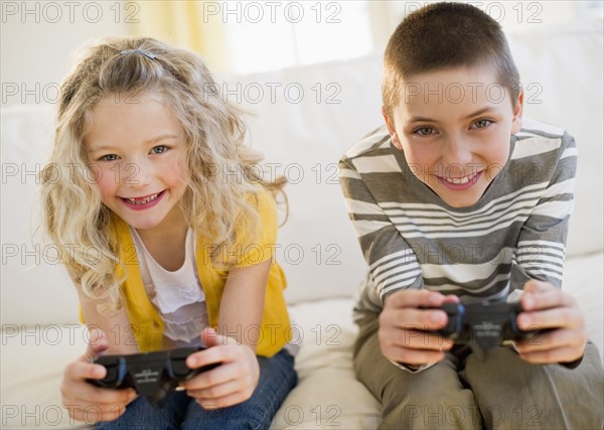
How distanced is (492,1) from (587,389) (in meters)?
1.68

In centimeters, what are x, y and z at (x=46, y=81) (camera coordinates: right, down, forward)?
(-98, -51, 271)

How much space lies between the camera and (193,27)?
246 cm

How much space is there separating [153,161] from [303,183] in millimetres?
440

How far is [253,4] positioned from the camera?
2.53 metres

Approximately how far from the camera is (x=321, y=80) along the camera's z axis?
5.09 ft

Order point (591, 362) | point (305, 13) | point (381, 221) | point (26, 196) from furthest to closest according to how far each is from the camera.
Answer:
point (305, 13), point (26, 196), point (381, 221), point (591, 362)

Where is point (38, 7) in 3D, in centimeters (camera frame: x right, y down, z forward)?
(-98, -77, 263)

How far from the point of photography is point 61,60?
2662 mm

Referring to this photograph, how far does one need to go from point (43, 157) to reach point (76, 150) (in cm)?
39

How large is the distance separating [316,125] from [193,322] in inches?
20.1

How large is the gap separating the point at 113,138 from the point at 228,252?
27 cm

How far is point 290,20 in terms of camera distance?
256 centimetres

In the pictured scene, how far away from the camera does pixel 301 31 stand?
2576 millimetres

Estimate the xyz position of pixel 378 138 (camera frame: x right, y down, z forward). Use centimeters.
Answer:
(14, -14, 127)

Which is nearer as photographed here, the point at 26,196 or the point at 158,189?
the point at 158,189

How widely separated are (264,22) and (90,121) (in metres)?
1.56

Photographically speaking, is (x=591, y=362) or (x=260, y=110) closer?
(x=591, y=362)

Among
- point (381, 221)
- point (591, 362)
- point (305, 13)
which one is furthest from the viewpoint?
point (305, 13)

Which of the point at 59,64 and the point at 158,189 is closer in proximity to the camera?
the point at 158,189

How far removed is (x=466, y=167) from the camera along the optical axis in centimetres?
108

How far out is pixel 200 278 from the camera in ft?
4.09

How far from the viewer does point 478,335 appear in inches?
33.9
